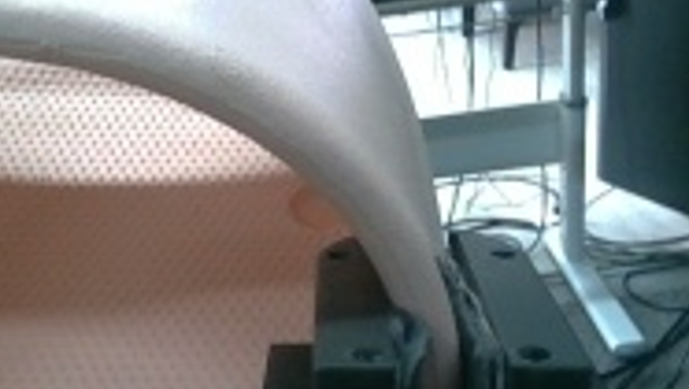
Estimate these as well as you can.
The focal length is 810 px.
Seen from the camera, the slipper @ x=24, y=268 lies at a depth of 18 cm.
Looking through the camera, the spot at x=20, y=353 is about 17 cm away.
From the spot at x=138, y=157 to the slipper @ x=24, y=268 it is 4 cm.
In camera coordinates, the spot at x=187, y=53 has a depth of 8 cm.
The z-distance from the camera to the spot at x=264, y=201 is 19 cm.
Of the two, the spot at x=361, y=198 and the spot at x=609, y=216, the one nearest the camera is the spot at x=361, y=198.
Checking the spot at x=138, y=157 against the spot at x=642, y=342, the farther from the camera turns out to be the spot at x=642, y=342.
